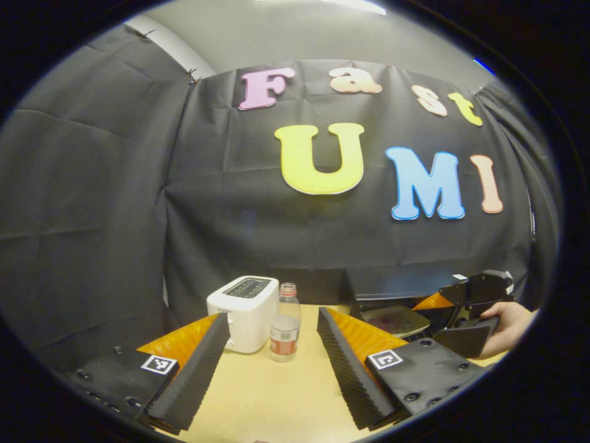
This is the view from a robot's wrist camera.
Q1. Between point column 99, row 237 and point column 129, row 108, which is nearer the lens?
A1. Point column 99, row 237

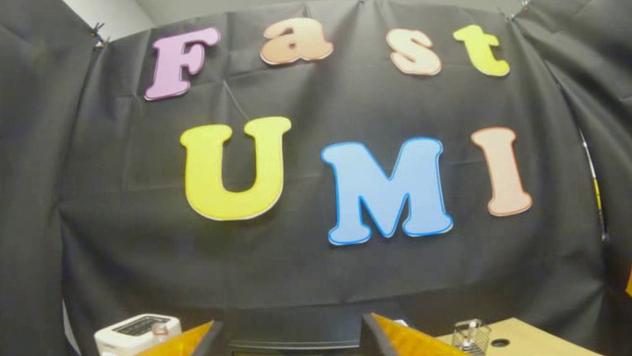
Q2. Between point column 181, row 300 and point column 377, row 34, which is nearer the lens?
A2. Point column 181, row 300

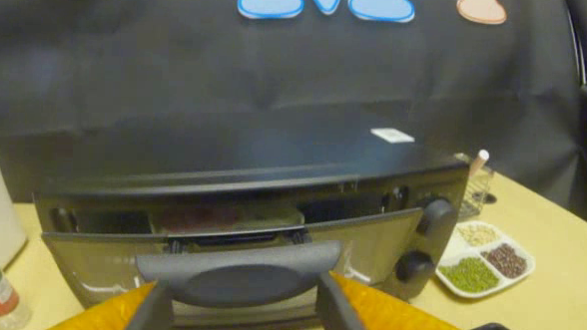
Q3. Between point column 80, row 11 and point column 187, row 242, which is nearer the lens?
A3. Point column 187, row 242

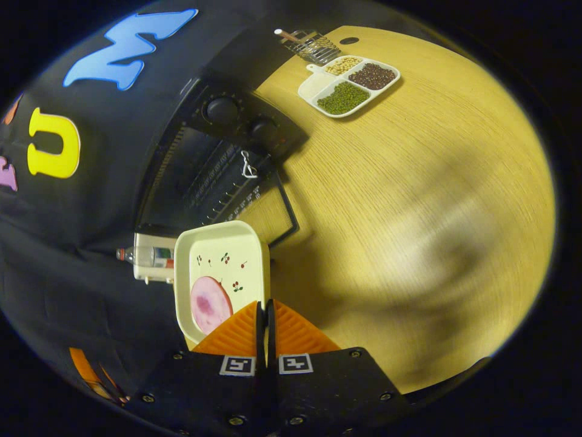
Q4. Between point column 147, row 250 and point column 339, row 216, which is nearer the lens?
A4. Point column 339, row 216

